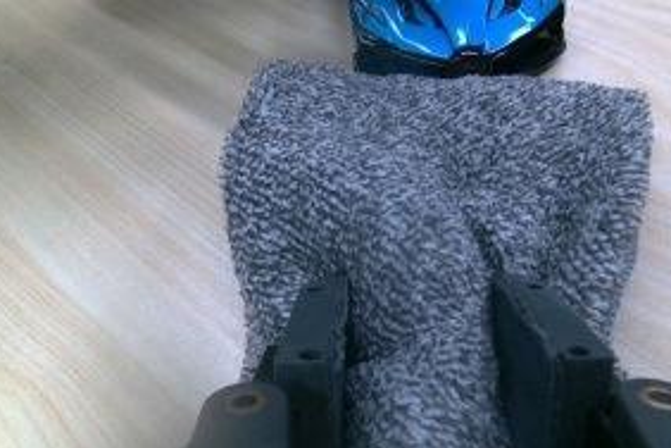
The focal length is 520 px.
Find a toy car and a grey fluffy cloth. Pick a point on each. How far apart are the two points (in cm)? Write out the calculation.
Toy car: at (448, 39), depth ≈ 14.7 cm
Grey fluffy cloth: at (415, 184), depth ≈ 10.0 cm
Offset across the image ≈ 5.3 cm
Depth offset = 14.7 - 10.0 = 4.7 cm
Straight-line distance = √(offset across the image² + depth offset²) = √(5.3² + 4.7²) = 7.1 cm
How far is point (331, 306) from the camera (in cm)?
8.6
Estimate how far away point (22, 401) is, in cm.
12.4
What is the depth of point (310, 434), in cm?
7.1
